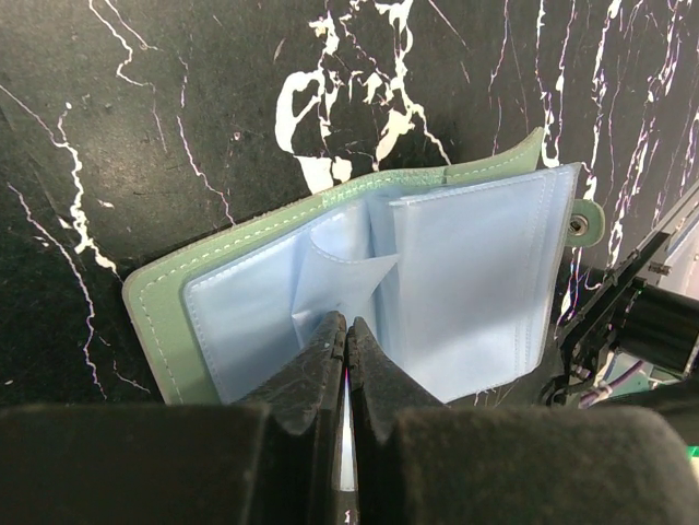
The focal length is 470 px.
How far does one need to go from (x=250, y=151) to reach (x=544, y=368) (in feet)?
0.938

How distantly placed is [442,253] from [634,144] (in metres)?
0.239

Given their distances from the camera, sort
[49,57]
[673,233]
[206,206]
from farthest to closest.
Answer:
[673,233] → [206,206] → [49,57]

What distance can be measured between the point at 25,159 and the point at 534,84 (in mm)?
186

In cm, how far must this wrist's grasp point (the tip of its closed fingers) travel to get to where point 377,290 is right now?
1.5

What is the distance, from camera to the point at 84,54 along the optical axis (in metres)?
0.086

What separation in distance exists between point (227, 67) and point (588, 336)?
0.338 meters

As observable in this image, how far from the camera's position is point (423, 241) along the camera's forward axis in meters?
0.145

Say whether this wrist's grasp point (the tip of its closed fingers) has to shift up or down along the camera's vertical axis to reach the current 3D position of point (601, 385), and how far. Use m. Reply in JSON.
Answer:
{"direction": "down", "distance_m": 0.091}

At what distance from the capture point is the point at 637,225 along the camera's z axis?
0.376 meters

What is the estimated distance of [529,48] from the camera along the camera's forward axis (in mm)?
187

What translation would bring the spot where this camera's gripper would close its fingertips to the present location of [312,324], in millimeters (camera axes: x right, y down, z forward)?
(-9, -1, -9)

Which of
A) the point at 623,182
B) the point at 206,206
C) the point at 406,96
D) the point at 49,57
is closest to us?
the point at 49,57

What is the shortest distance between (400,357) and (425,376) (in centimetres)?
1.7

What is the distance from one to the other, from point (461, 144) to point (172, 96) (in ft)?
0.362

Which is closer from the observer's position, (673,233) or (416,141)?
(416,141)

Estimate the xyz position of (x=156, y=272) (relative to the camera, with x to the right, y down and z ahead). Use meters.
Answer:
(-0.044, 0.002, 0.107)

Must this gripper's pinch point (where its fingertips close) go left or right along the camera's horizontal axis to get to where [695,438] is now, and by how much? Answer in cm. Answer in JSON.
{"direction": "right", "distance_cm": 9.2}

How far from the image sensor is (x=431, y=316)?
0.161m

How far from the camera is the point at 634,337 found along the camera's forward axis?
38.0 cm

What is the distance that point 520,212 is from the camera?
0.506ft

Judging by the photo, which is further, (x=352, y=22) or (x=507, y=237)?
(x=507, y=237)

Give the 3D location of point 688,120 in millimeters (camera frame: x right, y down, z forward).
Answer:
(284, -118, 390)

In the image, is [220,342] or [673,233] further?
[673,233]

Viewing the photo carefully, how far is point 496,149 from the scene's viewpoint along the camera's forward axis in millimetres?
193

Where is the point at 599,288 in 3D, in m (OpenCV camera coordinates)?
(0.190, 0.019, 0.356)

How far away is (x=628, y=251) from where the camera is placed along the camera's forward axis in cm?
38.2
